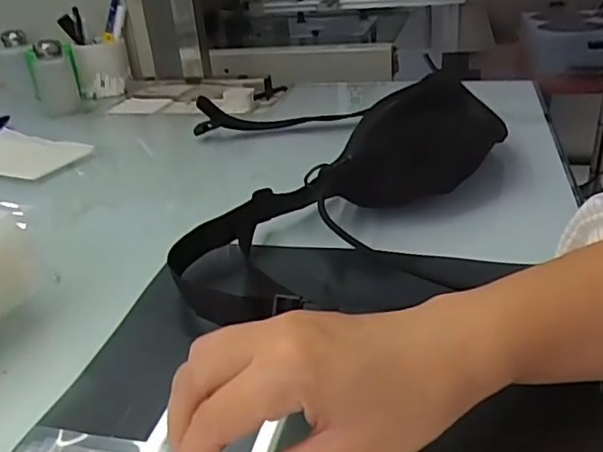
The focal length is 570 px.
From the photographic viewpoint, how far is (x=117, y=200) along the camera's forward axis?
3.735ft

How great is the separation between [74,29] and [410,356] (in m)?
0.998

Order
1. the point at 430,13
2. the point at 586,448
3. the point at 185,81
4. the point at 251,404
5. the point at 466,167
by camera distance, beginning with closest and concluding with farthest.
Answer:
the point at 251,404
the point at 586,448
the point at 466,167
the point at 185,81
the point at 430,13

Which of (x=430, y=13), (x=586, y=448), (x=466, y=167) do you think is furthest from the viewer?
(x=430, y=13)

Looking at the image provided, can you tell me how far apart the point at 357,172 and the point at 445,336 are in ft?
0.892

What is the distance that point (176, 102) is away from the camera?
3.378 feet

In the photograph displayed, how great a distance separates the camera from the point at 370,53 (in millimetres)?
1092

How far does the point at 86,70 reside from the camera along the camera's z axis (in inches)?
40.29

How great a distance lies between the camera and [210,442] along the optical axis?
0.733 feet

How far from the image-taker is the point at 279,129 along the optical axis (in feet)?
2.512

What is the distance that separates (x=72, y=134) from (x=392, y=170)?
704 mm

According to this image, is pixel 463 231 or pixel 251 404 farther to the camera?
pixel 463 231

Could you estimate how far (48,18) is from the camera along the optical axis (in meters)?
1.085

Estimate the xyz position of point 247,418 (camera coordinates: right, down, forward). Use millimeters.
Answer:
(-21, 74, 220)

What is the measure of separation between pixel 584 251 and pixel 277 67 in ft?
3.235

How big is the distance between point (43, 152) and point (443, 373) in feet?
2.074

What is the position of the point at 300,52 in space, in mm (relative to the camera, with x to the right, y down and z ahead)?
(-2, -354, 1166)

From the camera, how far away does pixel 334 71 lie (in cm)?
119.1

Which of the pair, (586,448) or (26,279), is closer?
(586,448)

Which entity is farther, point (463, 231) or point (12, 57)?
point (12, 57)

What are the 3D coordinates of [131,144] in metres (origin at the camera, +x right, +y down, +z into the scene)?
(-0.312, -0.150, 1.046)

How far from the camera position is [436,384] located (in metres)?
0.233

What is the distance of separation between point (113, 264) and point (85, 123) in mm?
349
